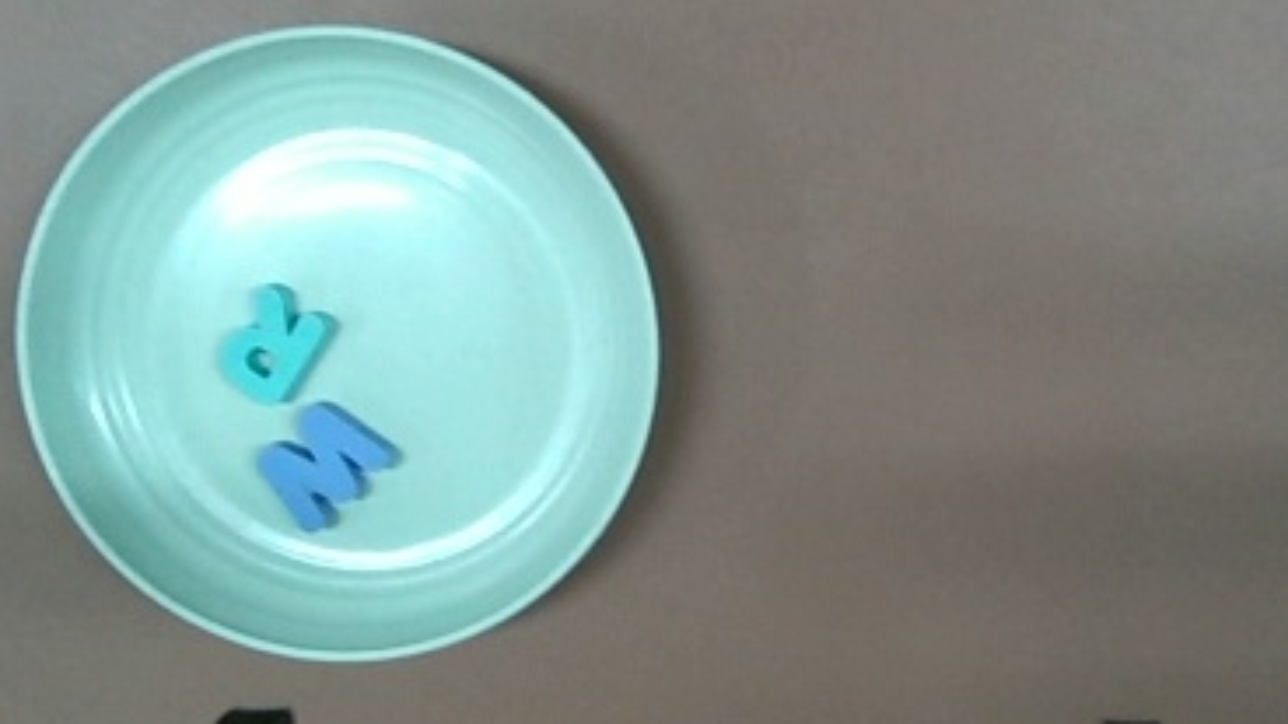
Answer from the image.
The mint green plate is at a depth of 0.44 m.
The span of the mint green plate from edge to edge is 0.20 m.
